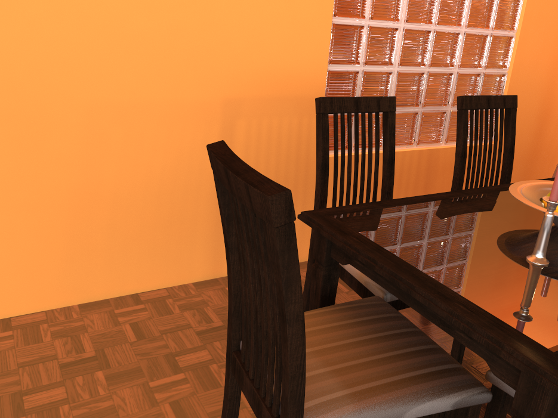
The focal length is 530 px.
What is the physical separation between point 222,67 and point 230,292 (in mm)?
1050

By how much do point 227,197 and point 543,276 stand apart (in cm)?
63

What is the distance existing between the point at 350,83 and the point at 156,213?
0.93 m

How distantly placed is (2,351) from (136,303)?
0.45m

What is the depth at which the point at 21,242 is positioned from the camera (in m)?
1.71

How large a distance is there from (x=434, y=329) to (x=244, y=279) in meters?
1.14

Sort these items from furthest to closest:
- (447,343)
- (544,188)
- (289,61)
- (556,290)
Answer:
1. (289,61)
2. (447,343)
3. (544,188)
4. (556,290)

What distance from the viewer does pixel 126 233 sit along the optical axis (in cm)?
187

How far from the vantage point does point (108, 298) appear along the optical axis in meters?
1.93

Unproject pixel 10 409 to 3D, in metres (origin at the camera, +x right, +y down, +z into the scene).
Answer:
(-0.70, 0.52, 1.39)

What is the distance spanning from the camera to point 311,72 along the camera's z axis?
2.02 metres

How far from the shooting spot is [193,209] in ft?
6.46

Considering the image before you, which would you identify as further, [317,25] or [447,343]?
[317,25]

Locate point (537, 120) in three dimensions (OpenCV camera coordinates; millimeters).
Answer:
(1373, -472, 2785)

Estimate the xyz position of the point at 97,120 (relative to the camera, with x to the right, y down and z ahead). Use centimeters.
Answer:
(-58, -28, 169)

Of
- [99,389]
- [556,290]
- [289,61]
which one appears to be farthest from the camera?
[289,61]

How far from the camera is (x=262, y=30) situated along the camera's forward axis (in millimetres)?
1863

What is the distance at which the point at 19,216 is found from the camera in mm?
1680

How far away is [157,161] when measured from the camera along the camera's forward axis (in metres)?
1.84

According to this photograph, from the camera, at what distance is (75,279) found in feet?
6.04

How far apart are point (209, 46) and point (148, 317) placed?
0.95 m

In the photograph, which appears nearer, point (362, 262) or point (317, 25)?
point (362, 262)

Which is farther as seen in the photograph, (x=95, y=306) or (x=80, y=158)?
(x=95, y=306)
